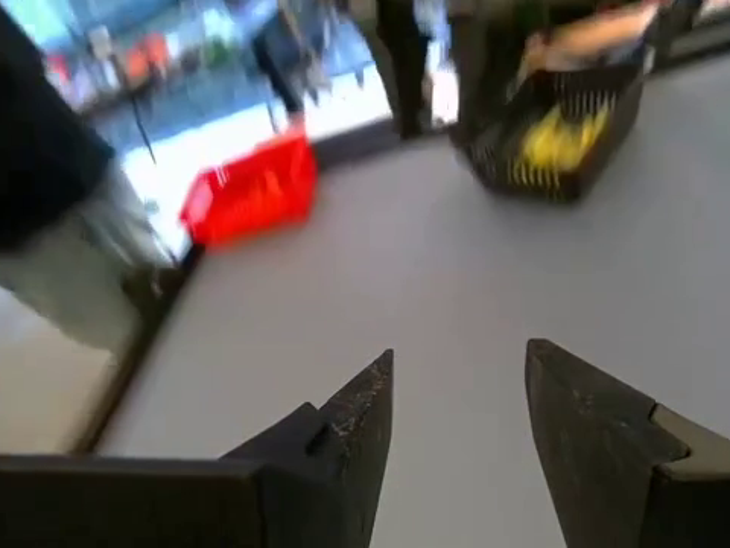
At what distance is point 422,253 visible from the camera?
423 millimetres

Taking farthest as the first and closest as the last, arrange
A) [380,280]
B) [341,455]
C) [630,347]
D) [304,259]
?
[304,259], [380,280], [630,347], [341,455]

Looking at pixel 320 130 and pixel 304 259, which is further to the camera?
pixel 320 130

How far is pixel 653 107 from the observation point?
0.430m

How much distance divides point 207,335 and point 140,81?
1.711m

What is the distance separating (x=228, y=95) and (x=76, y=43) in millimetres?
928

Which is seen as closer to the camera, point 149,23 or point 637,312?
point 637,312

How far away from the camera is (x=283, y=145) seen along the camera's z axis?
23.14 inches

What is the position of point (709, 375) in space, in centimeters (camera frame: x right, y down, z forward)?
(18.7, 5.5, 25.0)

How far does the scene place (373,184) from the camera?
0.533 meters

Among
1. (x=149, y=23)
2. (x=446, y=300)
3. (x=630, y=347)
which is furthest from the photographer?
(x=149, y=23)

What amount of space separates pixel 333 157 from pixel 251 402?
0.327m

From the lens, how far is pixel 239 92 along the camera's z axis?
11.114 ft

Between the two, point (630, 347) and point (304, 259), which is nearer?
point (630, 347)

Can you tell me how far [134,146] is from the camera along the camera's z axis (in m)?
3.691

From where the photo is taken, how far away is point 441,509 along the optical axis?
26.4 centimetres

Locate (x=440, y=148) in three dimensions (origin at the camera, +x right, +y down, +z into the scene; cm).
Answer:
(8.2, -13.6, 53.0)

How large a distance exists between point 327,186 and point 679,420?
53.2cm

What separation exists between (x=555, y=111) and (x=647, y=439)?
472 mm

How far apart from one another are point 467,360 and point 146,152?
386.9 centimetres

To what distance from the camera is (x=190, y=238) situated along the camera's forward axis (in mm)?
578

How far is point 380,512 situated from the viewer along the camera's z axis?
0.911 ft

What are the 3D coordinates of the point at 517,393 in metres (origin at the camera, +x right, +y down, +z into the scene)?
(0.093, 0.073, 0.293)
